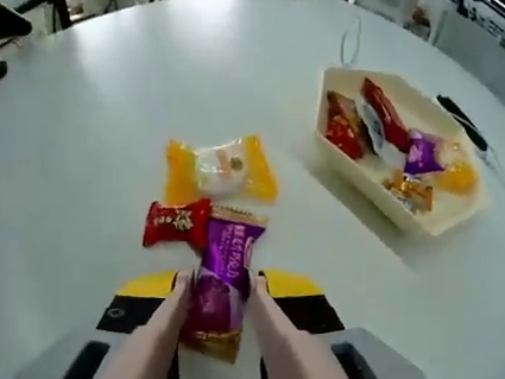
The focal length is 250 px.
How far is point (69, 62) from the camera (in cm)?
31.4
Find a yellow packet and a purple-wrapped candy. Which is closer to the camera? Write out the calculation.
Yellow packet: at (233, 169), depth ~ 16.7 cm
Purple-wrapped candy: at (212, 327), depth ~ 9.9 cm
Compare the depths: 9.9 < 16.7
Closer: purple-wrapped candy
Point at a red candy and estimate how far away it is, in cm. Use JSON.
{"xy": [170, 222], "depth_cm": 14.3}
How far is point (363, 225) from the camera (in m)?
0.156
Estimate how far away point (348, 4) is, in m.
0.702
